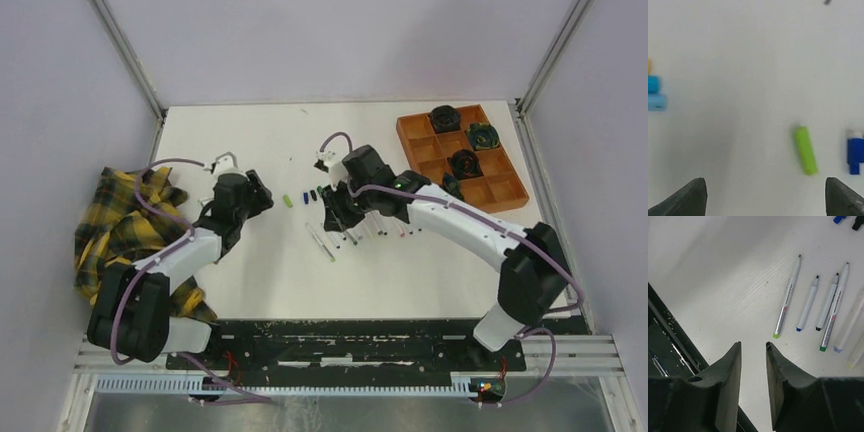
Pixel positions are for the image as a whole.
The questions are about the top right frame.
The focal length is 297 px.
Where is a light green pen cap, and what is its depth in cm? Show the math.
Pixel: (806, 151)
Edge pixels: (798, 127), (812, 174)
Size in pixels = √((812 − 798)² + (174 − 127)²) = 49 px
True size ≈ 4.0 cm
Distance = focal length × true size / size in pixels = 297 × 4.0 / 49 = 24.2 cm
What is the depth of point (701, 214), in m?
0.132
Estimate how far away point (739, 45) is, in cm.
24.4
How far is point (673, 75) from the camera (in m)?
0.222
